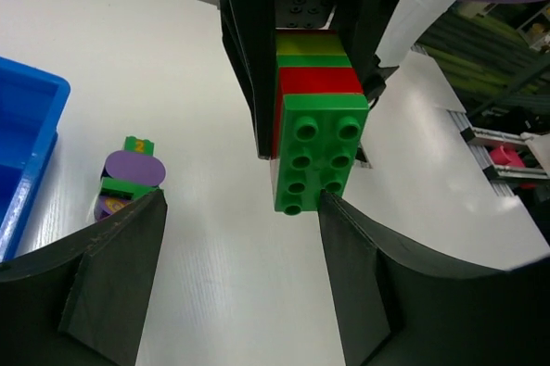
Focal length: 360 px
what sideways move puts the gripper in line with the green brick at (322, 123), in centimeters? Spell it out.
right by three centimetres
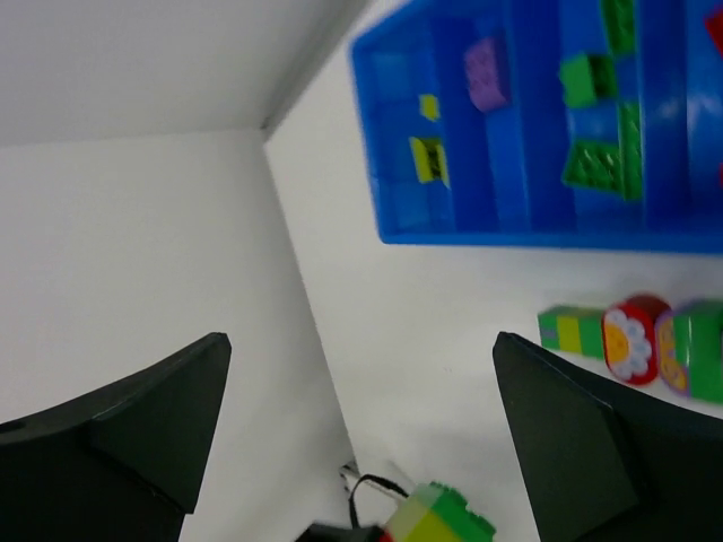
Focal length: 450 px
what sideways move puts the gripper in line with the purple brick at (486, 59), in centimeters? Spell it out.
right by ten centimetres
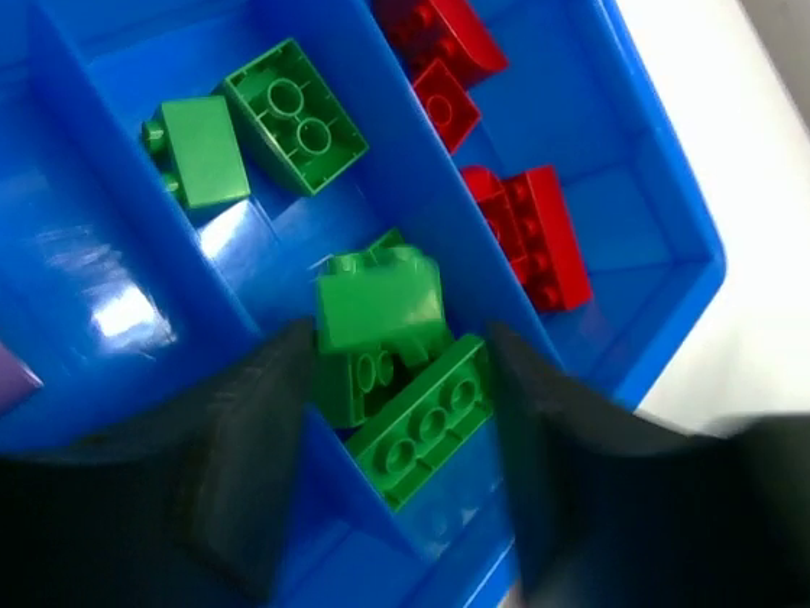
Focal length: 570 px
what sideways move puts the gripper in line with the green brick at (295, 129), in centimeters? Spell it out.
left by four centimetres
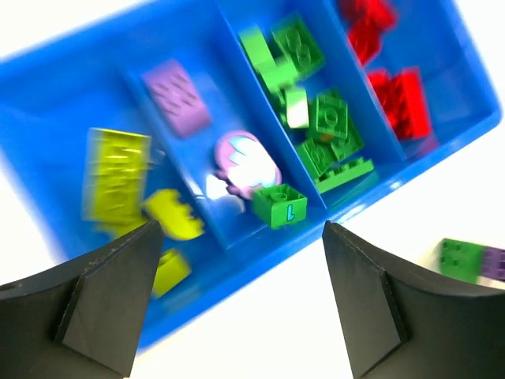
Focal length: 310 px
what sideways move puts the gripper in line with the purple brick at (169, 83), in centimeters? Spell it out.
left by six centimetres
